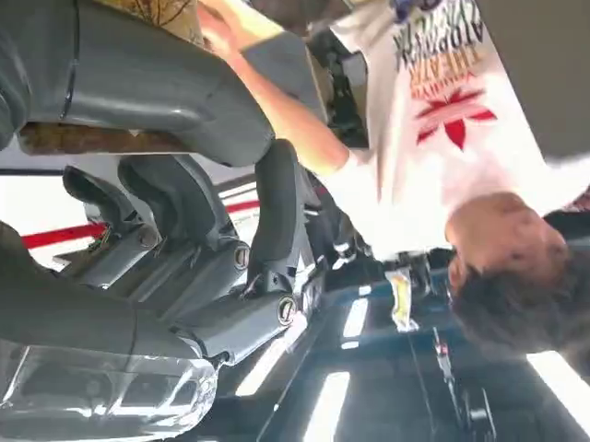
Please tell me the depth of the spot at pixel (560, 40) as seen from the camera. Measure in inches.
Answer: 8.4
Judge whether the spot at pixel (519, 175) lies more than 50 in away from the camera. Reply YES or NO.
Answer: NO.
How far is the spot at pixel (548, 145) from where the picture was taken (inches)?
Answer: 7.9
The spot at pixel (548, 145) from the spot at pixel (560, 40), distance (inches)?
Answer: 2.3
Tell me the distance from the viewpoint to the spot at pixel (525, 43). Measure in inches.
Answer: 8.6
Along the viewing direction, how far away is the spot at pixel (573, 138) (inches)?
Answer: 7.8
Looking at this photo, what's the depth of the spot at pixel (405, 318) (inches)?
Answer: 75.5
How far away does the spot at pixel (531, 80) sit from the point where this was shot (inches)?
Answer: 8.4
